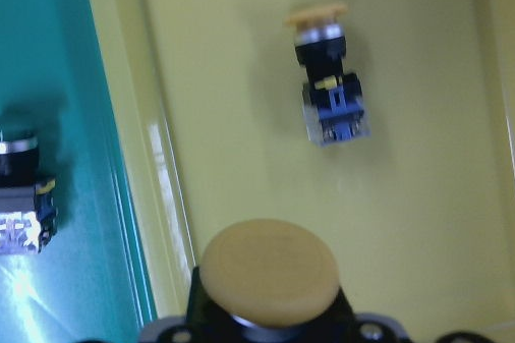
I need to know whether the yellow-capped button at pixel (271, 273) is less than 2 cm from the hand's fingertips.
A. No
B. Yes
A
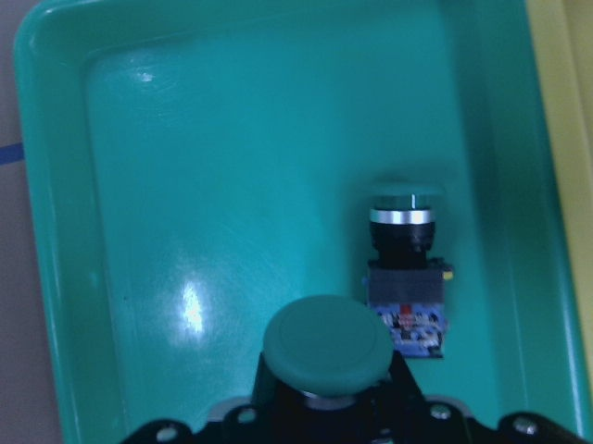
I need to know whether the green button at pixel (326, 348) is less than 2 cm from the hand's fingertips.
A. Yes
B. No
B
